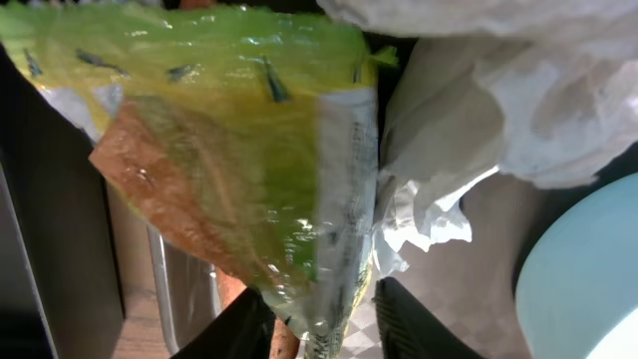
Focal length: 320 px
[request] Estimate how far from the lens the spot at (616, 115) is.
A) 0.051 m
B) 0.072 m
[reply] A) 0.051 m
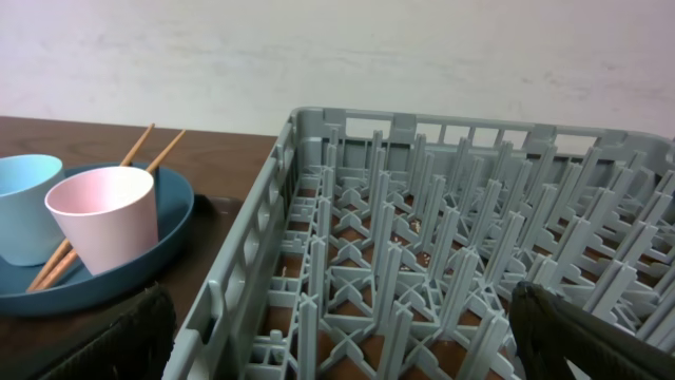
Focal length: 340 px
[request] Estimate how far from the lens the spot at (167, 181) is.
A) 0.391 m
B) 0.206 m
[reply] A) 0.391 m
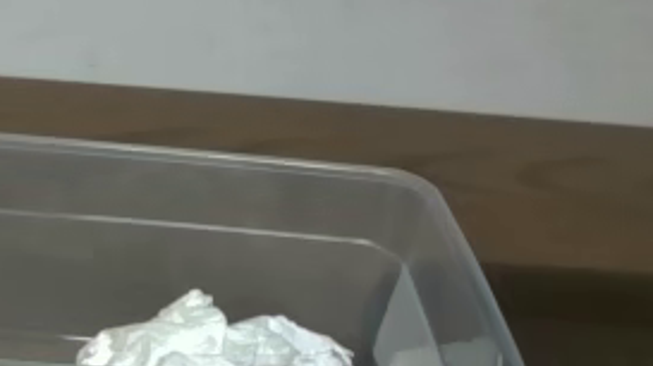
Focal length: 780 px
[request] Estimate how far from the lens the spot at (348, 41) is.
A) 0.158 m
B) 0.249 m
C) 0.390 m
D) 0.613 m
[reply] D) 0.613 m
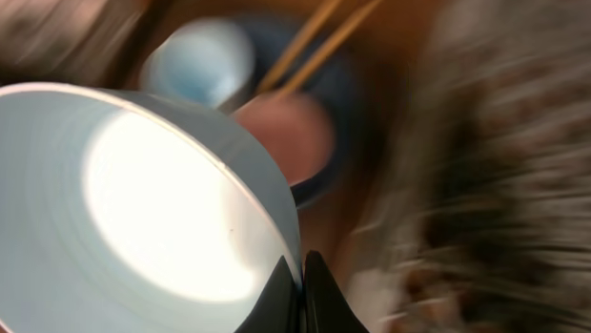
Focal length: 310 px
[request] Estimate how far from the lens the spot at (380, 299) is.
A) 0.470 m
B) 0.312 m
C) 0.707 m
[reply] B) 0.312 m
